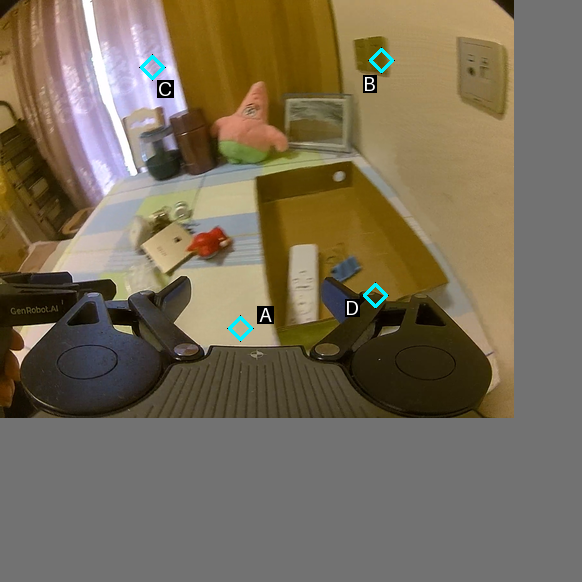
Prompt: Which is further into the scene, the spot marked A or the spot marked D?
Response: The spot marked A.

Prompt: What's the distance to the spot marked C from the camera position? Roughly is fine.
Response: Around 49 in.

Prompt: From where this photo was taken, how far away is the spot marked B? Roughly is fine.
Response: Around 14 in.

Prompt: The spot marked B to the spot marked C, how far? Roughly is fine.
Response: Around 58 in.

